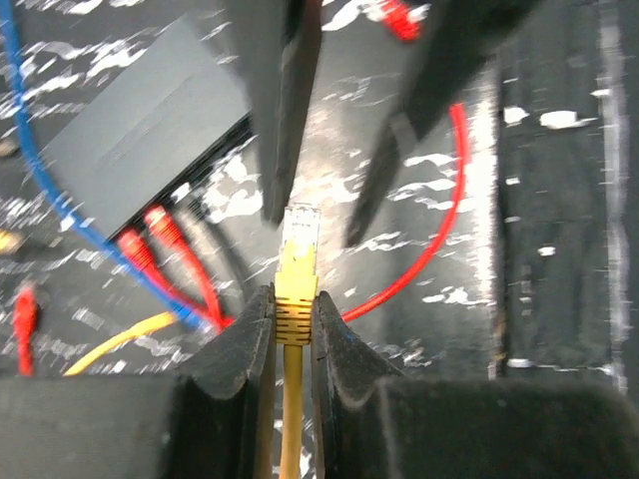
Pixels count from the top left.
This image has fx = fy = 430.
**Question:** Which lies at the greater depth: point (621, 345) or point (256, 339)?
**Answer:** point (621, 345)

**Question:** distance camera point (12, 316)
**Answer:** 360mm

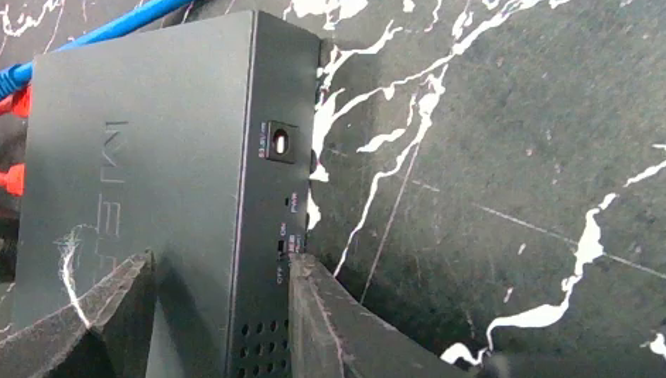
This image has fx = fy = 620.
**Question:** Which lies at the greater depth: point (352, 327) or point (160, 201)?
**Answer:** point (160, 201)

**Question:** distance camera point (236, 20)
**Answer:** 141mm

